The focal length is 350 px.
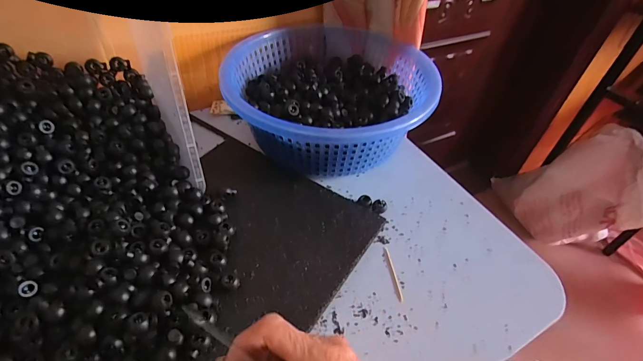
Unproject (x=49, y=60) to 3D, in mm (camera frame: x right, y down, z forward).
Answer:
(-304, -135, 390)

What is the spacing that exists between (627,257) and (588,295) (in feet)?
0.821

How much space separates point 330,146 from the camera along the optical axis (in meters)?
0.386

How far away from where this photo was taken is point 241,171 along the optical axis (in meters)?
0.446

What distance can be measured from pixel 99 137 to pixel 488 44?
116.0 cm

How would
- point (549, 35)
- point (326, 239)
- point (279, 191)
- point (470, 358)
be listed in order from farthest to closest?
point (549, 35), point (279, 191), point (326, 239), point (470, 358)

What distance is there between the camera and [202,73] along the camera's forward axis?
0.523m

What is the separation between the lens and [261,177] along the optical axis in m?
0.440

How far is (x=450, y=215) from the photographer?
16.64 inches

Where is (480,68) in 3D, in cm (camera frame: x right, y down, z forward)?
(54.7, -38.8, 120.0)

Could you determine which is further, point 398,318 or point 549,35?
point 549,35

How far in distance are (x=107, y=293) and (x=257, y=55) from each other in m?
0.366

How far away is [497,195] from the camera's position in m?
1.472

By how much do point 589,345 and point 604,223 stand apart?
519mm

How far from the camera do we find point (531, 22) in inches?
43.35

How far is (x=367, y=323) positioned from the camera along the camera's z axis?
326 millimetres

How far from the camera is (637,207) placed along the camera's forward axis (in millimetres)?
1010

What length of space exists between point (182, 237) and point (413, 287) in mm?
238

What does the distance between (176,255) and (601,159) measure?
4.362 ft

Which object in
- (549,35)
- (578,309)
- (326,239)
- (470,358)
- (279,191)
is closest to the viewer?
(470,358)

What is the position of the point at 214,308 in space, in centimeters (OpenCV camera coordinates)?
(-9.6, 11.4, 31.1)

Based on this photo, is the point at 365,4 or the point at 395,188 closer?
the point at 395,188

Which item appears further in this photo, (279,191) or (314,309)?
(279,191)
